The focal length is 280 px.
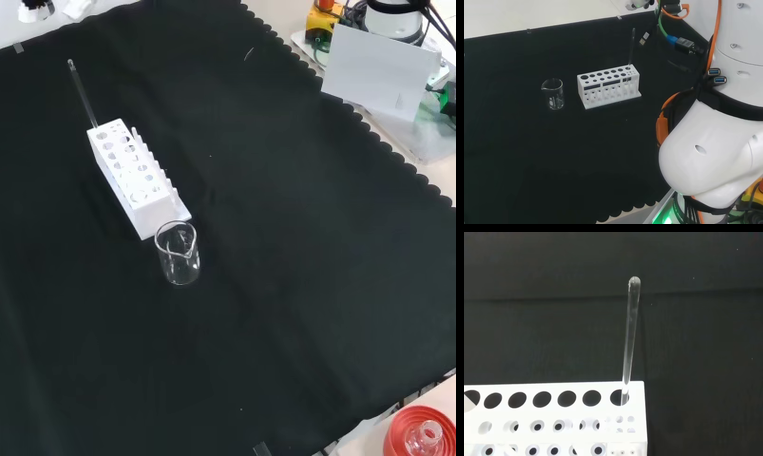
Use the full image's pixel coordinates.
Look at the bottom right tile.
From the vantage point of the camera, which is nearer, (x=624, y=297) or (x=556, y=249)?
(x=624, y=297)

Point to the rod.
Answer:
(630, 334)

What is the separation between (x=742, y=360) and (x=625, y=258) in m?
0.33

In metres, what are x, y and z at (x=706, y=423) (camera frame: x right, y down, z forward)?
(0.122, 0.106, 0.385)

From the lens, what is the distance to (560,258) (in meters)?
0.64

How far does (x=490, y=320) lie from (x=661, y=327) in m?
0.31

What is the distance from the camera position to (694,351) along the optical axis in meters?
0.46

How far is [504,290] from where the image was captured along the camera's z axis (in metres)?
0.58

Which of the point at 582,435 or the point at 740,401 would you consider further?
the point at 740,401

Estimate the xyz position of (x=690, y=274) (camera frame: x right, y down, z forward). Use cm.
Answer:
(15.2, -14.1, 57.7)

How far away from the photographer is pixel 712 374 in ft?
1.41

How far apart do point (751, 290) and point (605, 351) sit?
300 mm

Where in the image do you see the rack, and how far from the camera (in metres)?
[558, 418], 0.310 metres

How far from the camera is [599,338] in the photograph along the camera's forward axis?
48.8 centimetres

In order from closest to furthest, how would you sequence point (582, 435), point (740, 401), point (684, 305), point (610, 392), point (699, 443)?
point (582, 435) → point (610, 392) → point (699, 443) → point (740, 401) → point (684, 305)

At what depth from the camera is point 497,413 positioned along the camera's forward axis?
320 millimetres

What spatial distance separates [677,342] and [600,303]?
0.540 feet

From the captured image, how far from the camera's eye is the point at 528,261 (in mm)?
637

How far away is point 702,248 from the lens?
627 millimetres
